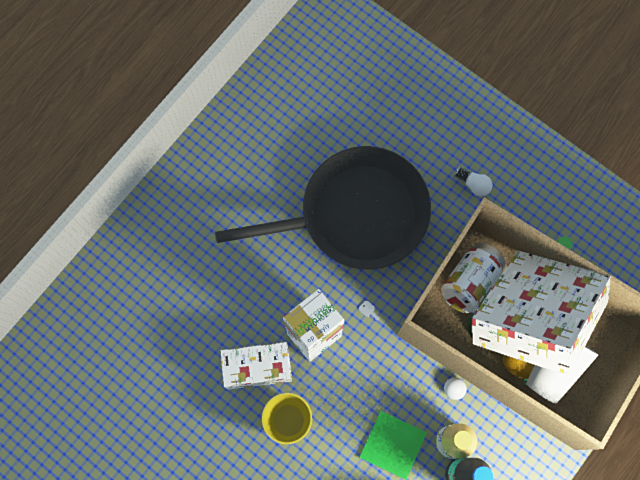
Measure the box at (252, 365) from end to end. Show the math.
True size ≈ 11.8 cm
Opposite edges: (222, 370), (289, 361)
Size in pixels = √((289 − 222)² + (370 − 361)²) = 68 px
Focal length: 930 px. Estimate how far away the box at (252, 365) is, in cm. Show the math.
Depth = focal length × true size ÷ size in pixels = 930 × 11.8 ÷ 68 = 161.4 cm
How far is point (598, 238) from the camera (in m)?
1.78
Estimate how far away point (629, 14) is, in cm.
271.7
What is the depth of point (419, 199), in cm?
177.2
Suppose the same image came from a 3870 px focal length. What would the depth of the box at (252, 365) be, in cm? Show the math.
Depth = focal length × true size ÷ size in pixels = 3870 × 11.8 ÷ 68 = 671.6 cm
